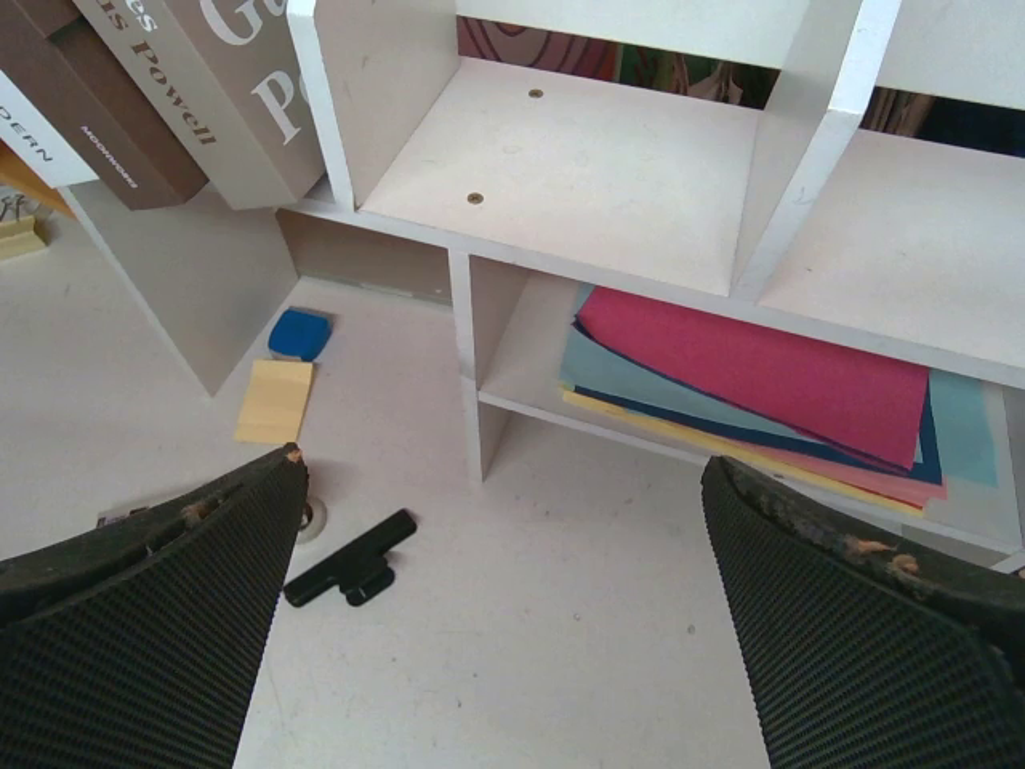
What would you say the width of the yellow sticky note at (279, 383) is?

about 52 mm

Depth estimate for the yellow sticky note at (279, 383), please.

about 534 mm

